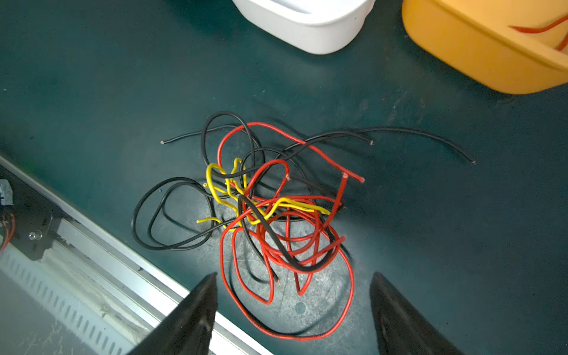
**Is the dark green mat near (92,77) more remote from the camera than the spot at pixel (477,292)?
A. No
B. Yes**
B. Yes

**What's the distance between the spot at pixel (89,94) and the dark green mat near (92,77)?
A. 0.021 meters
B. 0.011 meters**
A. 0.021 meters

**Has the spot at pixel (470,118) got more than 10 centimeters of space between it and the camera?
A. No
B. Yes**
B. Yes

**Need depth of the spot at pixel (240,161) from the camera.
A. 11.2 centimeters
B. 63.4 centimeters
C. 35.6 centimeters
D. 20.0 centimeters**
D. 20.0 centimeters

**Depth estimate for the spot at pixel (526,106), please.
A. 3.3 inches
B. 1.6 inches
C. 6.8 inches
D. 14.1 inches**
C. 6.8 inches

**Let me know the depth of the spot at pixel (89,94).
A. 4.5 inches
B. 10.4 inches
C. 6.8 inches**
B. 10.4 inches

